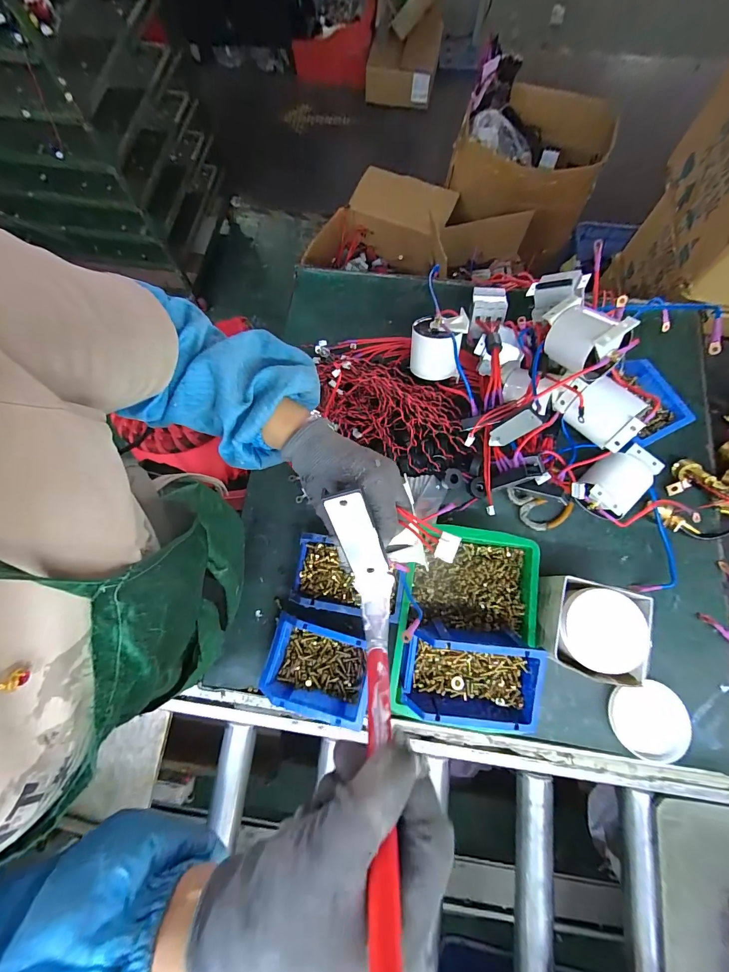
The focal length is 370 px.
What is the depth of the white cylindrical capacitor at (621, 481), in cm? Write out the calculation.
Edge pixels: (644, 449), (592, 508)
True size ≈ 12.2 cm
Size in pixels = √((644 − 592)² + (508 − 449)²) = 79 px
Depth = focal length × true size / size in pixels = 370 × 12.2 / 79 = 57.1 cm
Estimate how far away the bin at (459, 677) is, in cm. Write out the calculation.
Edge pixels: (392, 668), (540, 694)
True size ≈ 18.7 cm
Size in pixels = √((540 − 392)² + (694 − 668)²) = 150 px
Depth = focal length × true size / size in pixels = 370 × 18.7 / 150 = 46.1 cm
